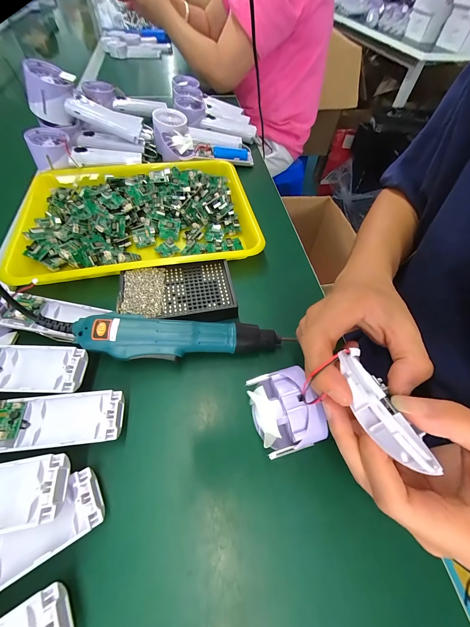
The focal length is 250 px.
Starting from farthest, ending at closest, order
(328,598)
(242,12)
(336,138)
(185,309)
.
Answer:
(336,138) > (242,12) > (185,309) > (328,598)

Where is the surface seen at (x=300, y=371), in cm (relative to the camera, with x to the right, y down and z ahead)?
(5.8, 5.2, 21.9)

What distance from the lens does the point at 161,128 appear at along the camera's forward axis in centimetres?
43.7

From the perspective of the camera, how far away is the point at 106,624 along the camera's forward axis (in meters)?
0.178

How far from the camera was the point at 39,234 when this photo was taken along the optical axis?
0.325 m

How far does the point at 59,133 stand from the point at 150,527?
1.841 feet

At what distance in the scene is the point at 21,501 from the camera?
179 millimetres

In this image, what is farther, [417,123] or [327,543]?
[417,123]

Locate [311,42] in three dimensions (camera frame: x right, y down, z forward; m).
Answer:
(0.213, -0.748, 0.684)

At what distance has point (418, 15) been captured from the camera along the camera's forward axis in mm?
1039

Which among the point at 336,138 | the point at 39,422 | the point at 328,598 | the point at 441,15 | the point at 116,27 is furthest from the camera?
the point at 336,138

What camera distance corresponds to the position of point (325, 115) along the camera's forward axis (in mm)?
1275

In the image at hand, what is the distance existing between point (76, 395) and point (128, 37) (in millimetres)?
1082

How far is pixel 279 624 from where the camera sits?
174 millimetres

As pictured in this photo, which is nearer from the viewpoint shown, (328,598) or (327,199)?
(328,598)

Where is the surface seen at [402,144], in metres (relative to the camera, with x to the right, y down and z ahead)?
(0.781, -0.789, 1.157)

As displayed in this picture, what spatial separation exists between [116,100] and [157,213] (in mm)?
373

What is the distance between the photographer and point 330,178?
156.1 centimetres

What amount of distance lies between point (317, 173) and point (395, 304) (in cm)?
163.6

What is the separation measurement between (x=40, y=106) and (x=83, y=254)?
0.954ft

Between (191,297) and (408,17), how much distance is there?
172.7 cm

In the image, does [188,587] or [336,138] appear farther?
[336,138]

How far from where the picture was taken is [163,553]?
0.192m
